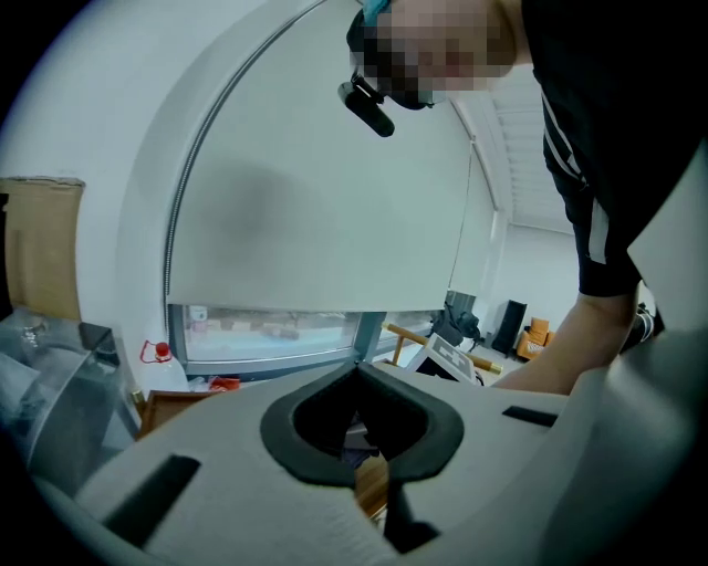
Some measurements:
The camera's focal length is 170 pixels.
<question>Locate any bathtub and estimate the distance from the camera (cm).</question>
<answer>bathtub not found</answer>
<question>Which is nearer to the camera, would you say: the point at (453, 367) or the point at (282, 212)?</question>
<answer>the point at (453, 367)</answer>
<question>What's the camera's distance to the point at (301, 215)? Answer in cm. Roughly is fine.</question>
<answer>~49 centimeters</answer>
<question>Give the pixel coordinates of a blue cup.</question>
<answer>blue cup not found</answer>
